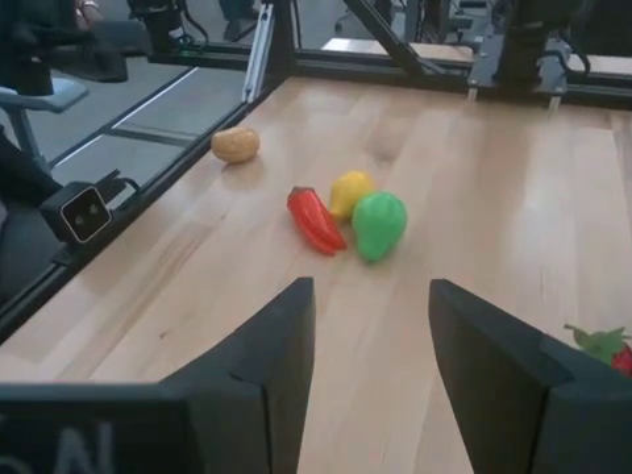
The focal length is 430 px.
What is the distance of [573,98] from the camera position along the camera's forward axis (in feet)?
1.83

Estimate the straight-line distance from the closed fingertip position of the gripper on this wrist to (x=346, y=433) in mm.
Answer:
193

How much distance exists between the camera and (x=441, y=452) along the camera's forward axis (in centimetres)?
25.7

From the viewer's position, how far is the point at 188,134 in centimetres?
239.3

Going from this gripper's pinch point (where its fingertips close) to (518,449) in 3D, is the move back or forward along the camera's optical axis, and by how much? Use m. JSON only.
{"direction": "back", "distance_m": 0.041}

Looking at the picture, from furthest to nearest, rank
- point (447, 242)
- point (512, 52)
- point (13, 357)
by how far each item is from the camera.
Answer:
1. point (512, 52)
2. point (447, 242)
3. point (13, 357)

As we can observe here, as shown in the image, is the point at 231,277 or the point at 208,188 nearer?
the point at 231,277

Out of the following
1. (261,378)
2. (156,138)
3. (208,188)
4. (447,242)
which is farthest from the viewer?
(156,138)

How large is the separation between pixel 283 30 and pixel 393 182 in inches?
14.06

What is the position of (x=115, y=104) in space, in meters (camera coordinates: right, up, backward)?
(-1.302, 0.859, -2.778)

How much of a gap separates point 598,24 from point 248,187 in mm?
2209

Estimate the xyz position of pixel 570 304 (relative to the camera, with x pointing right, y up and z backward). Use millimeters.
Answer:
(202, -54, -330)

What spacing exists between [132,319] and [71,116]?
2.81 metres

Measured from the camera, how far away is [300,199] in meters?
0.41

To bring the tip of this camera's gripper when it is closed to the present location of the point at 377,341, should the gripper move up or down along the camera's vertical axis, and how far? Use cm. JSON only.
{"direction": "down", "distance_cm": 6.1}

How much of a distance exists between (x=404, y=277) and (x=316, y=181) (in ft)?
0.56

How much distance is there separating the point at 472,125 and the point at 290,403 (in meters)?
0.54

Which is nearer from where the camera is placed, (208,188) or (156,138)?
(208,188)

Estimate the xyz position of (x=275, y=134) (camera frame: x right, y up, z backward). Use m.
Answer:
(-0.053, 0.137, -0.572)

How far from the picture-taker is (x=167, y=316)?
352 millimetres

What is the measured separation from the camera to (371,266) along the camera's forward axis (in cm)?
37.9

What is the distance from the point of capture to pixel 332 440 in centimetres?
26.7

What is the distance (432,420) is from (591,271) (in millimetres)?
198

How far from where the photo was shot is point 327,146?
0.54m

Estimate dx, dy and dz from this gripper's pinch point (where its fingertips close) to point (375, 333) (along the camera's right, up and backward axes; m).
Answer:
(0.033, -0.056, -0.219)

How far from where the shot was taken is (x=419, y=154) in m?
0.51

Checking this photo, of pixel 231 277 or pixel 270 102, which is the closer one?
pixel 231 277
